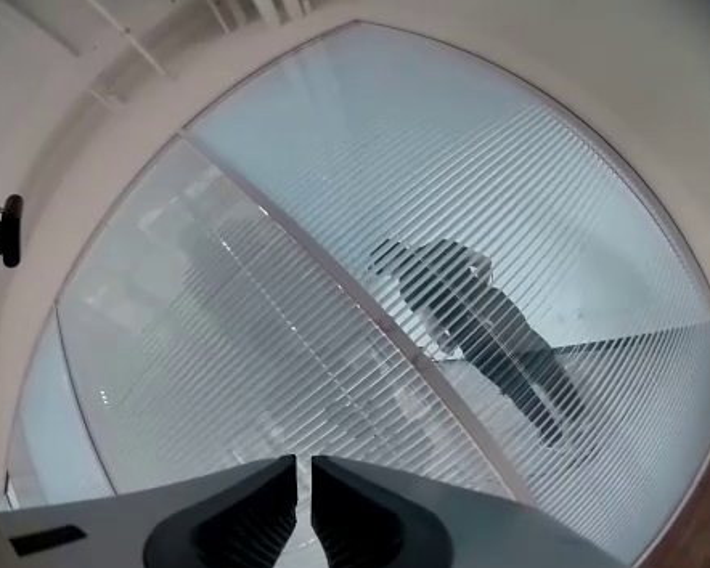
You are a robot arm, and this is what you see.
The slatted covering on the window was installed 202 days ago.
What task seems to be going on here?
Possibly adjusting window blinds
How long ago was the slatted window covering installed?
202 days ago
How far into the scene is the spot at 426,324, counting from the camera (centimeters)?
42.3
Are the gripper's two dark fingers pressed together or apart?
They are slightly apart, with a narrow gap between them.
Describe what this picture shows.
A tilted wide-angle view, with dark gripper fingers at the bottom edge, looks at large glass panes with thin horizontal slats, and a dark-clothed figure is visible in the right-hand pane.
Is pixel 198,361 nearer to the point the photo was taken from than pixel 108,214? (yes/no)
Yes.
Measure the spot at 426,324 to pixel 381,124, straight line. In centimeters, please.
49.0
